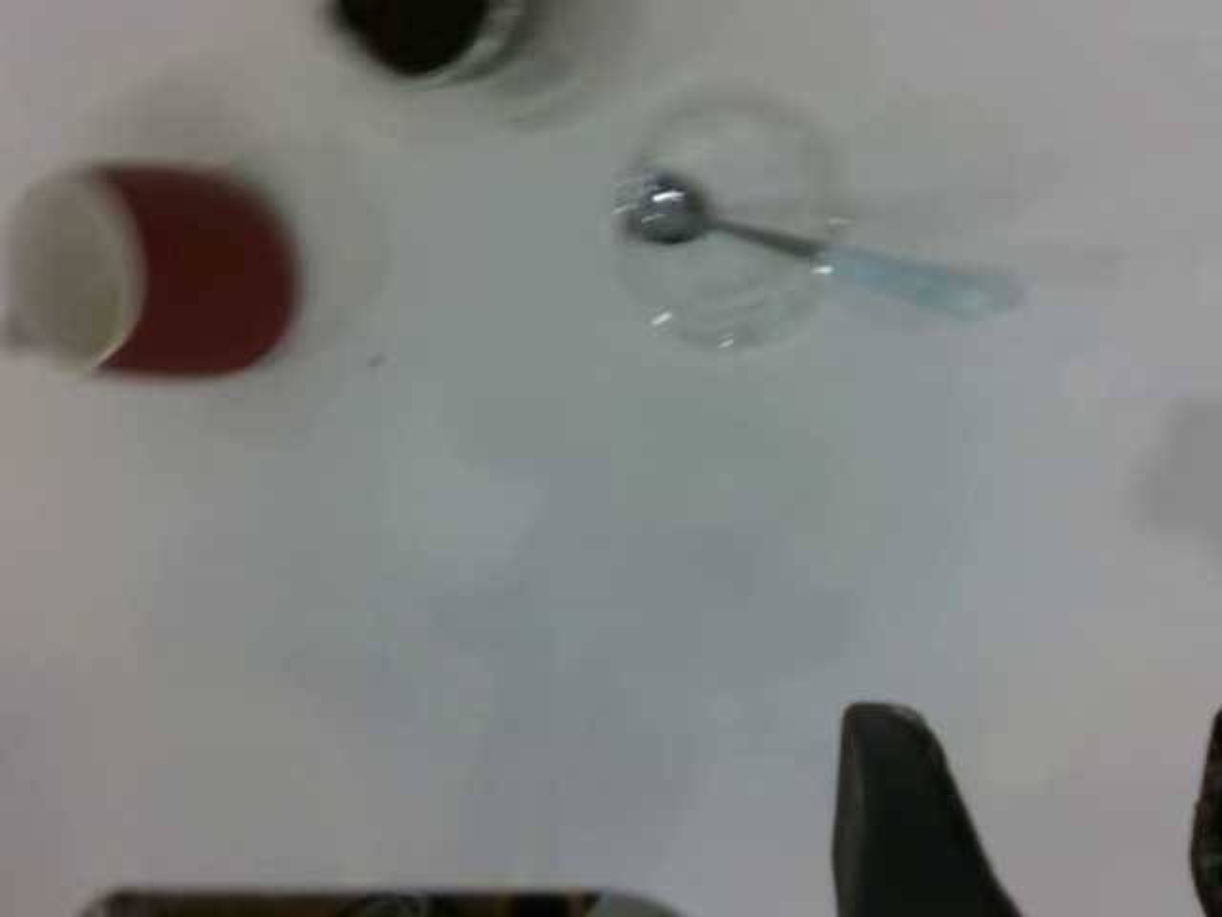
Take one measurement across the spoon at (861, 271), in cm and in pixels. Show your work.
True span: about 13.4 cm
Endpoints: (635, 198), (989, 313)
Apparent span = sqrt((989 - 635)^2 + (313 - 198)^2) = 372 px
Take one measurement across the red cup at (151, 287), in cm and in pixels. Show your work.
True span: about 8.3 cm
Endpoints: (147, 371), (159, 169)
Apparent span = sqrt((159 - 147)^2 + (371 - 169)^2) = 202 px
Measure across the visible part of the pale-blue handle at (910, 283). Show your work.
True span: about 6.7 cm
Endpoints: (815, 265), (1011, 304)
Apparent span = sqrt((1011 - 815)^2 + (304 - 265)^2) = 200 px
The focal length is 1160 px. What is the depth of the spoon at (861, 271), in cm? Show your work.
Depth = focal length * true span / apparent span = 1160 * 13.4 / 372 = 41.8 cm
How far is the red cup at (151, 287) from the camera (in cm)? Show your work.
Depth = focal length * true span / apparent span = 1160 * 8.3 / 202 = 47.7 cm
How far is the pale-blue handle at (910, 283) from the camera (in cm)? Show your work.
Depth = focal length * true span / apparent span = 1160 * 6.7 / 200 = 38.9 cm
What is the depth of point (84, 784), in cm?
62.3
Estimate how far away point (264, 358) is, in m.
0.527
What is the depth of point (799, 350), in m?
0.417
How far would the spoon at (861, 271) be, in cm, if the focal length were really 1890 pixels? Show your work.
Depth = focal length * true span / apparent span = 1890 * 13.4 / 372 = 68.1 cm
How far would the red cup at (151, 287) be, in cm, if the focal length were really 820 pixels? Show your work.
Depth = focal length * true span / apparent span = 820 * 8.3 / 202 = 33.7 cm
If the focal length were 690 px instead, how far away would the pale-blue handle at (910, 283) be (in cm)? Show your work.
Depth = focal length * true span / apparent span = 690 * 6.7 / 200 = 23.1 cm
